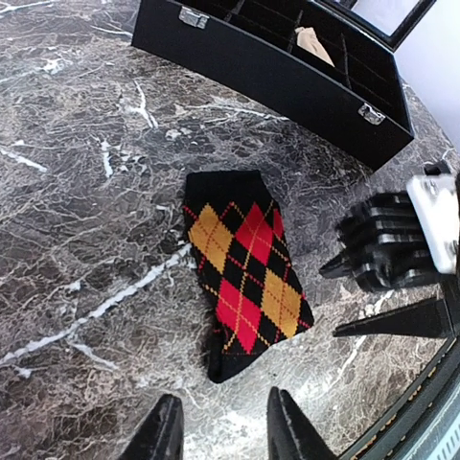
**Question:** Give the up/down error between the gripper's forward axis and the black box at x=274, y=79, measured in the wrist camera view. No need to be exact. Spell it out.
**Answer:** up: eleven centimetres

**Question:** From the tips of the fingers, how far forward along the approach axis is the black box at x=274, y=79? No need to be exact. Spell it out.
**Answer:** thirty-one centimetres

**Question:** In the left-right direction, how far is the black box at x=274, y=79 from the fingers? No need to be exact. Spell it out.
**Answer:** right: six centimetres

